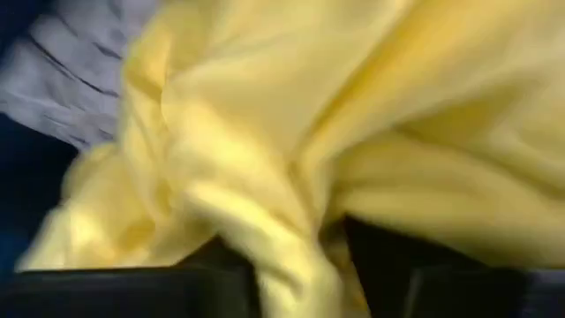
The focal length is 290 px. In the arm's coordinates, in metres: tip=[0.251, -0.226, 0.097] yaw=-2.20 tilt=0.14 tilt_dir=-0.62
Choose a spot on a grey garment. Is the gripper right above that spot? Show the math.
Grey garment: pixel (59, 74)
Where the gripper would land: (314, 209)
Offset right in the picture: about -0.130 m
Offset up in the picture: about 0.053 m
Picture right, in the arm's axes = (cos(yaw), sin(yaw)) = (cos(-2.20), sin(-2.20)) = (-0.589, -0.808)
Picture up, in the arm's axes = (-sin(yaw), cos(yaw)) = (0.808, -0.589)
Move = offset right * picture right + offset up * picture up = -0.130 * (-0.589, -0.808) + 0.053 * (0.808, -0.589) = (0.119, 0.074) m
Goal = tip + move = (0.251, -0.226) + (0.119, 0.074) = (0.370, -0.152) m
Distance to move = sqrt(0.119^2 + 0.074^2) = 0.140 m
Lined up (within 0.02 m)? 0.140 >= 0.02, so no
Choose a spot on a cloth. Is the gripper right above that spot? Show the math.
Cloth: pixel (316, 110)
Where the gripper would land: (314, 209)
Offset right in the picture: about -0.003 m
Offset up in the picture: about 0.038 m
Picture right, in the arm's axes = (cos(yaw), sin(yaw)) = (cos(-2.20), sin(-2.20)) = (-0.589, -0.808)
Picture up, in the arm's axes = (-sin(yaw), cos(yaw)) = (0.808, -0.589)
Move = offset right * picture right + offset up * picture up = -0.003 * (-0.589, -0.808) + 0.038 * (0.808, -0.589) = (0.032, -0.020) m
Goal = tip + move = (0.251, -0.226) + (0.032, -0.020) = (0.283, -0.246) m
Distance to move = sqrt(0.032^2 + (-0.020)^2) = 0.038 m
Lined up (within 0.02 m)? 0.038 >= 0.02, so no
